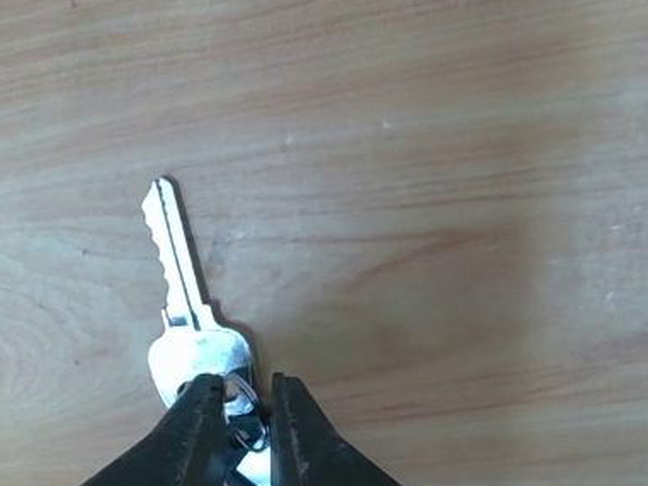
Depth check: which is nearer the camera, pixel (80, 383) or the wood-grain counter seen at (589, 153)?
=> wood-grain counter seen at (589, 153)
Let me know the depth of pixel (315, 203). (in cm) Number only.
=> 14.6
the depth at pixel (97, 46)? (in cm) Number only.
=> 15.0
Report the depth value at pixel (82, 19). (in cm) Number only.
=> 15.0
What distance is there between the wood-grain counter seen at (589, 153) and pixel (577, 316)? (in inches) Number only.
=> 1.2
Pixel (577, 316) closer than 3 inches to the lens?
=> no
